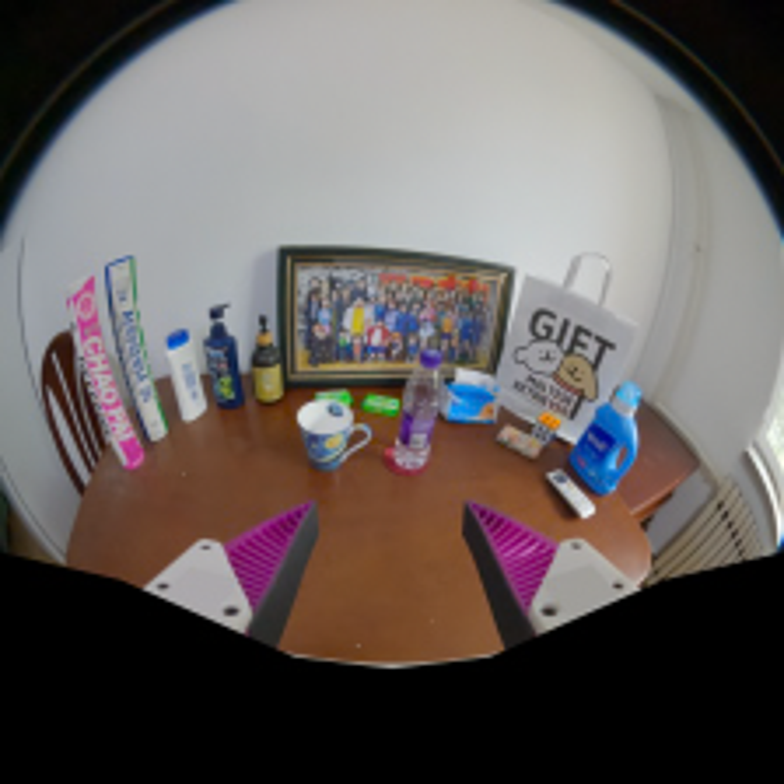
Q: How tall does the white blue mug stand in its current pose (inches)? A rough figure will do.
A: 4
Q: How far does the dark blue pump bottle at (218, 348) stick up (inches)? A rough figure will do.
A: 9
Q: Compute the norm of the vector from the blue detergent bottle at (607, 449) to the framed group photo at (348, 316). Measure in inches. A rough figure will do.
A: 26
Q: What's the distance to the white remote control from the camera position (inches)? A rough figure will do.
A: 22
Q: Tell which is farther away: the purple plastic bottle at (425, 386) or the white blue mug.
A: white blue mug
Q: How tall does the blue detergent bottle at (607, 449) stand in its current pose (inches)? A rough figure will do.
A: 9
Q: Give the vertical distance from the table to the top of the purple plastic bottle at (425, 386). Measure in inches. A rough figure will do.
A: 9
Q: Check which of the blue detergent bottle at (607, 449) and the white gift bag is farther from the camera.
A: white gift bag
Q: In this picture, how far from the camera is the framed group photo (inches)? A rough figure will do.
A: 28
